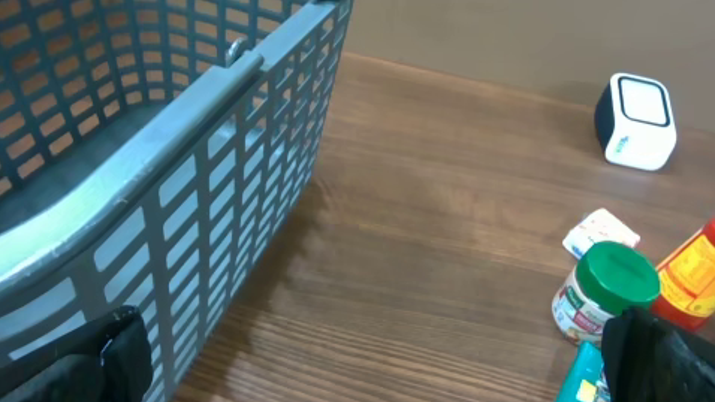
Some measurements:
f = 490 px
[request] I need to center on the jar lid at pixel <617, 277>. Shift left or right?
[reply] right
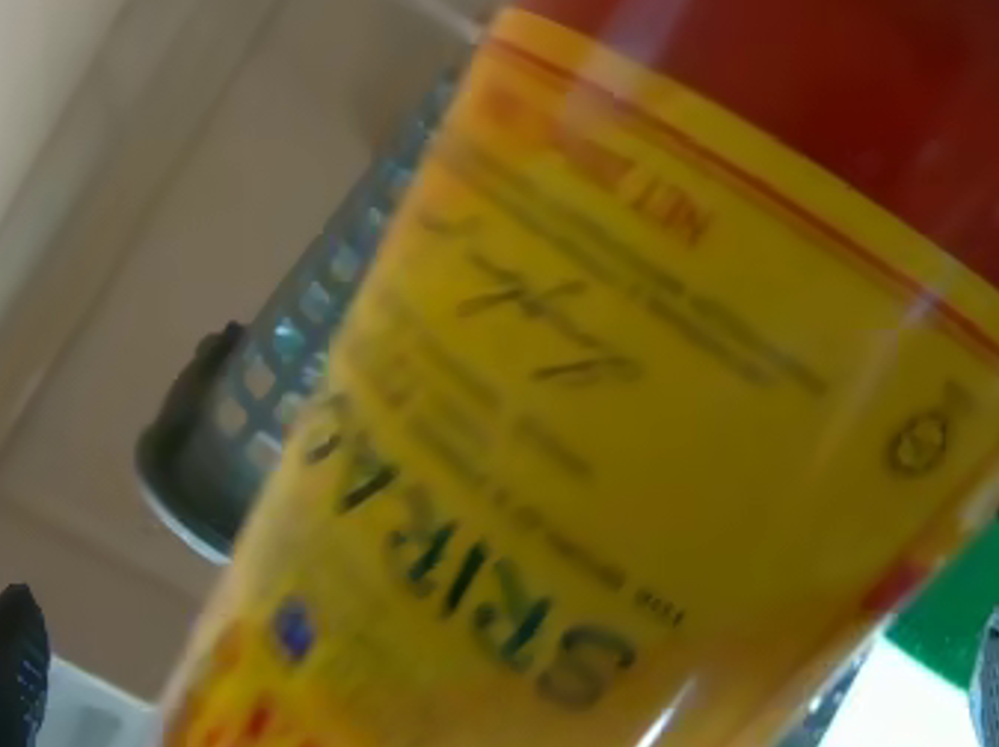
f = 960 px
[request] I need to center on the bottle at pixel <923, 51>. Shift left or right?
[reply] right
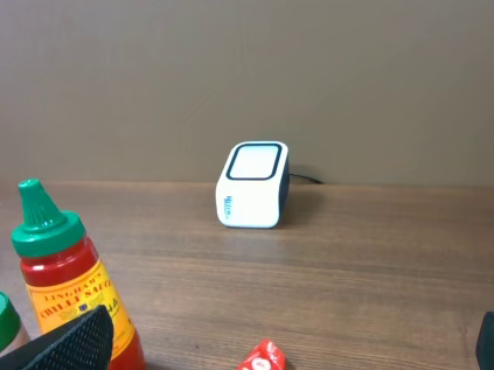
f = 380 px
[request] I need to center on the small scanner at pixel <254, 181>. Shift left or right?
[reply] left
